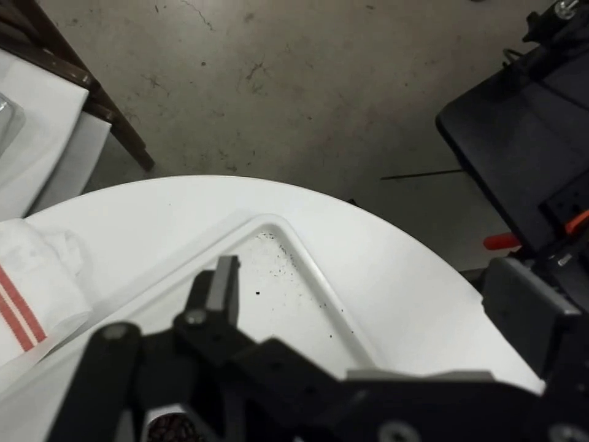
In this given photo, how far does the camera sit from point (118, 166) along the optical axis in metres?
1.39

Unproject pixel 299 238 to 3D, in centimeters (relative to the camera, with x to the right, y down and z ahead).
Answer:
(0.6, 2.0, 52.6)

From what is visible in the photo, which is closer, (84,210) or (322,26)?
(84,210)

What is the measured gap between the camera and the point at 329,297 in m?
0.52

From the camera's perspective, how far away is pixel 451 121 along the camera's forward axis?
0.56 m

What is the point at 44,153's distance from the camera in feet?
2.40

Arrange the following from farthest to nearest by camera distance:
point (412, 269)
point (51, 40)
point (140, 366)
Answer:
point (51, 40), point (412, 269), point (140, 366)

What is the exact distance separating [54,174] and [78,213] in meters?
0.40

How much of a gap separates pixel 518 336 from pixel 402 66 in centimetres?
156.6

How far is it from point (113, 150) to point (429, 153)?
3.361 feet

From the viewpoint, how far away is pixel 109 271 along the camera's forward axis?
0.53 meters

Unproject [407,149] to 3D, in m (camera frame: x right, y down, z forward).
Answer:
(0.374, -0.238, 1.514)

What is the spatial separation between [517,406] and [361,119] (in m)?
1.49

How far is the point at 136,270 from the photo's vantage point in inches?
20.79

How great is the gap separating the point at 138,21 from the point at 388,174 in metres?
0.99

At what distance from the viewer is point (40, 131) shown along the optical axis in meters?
0.73

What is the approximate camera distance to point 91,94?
0.79m

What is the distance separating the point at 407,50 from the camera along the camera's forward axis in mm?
1585

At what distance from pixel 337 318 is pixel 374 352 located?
55 mm

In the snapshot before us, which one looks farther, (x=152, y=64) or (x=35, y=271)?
(x=152, y=64)

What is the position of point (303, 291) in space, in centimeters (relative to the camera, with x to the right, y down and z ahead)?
(1.0, 8.4, 53.9)

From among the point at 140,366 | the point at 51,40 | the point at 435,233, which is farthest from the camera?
the point at 435,233

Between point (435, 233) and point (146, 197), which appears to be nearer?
point (146, 197)
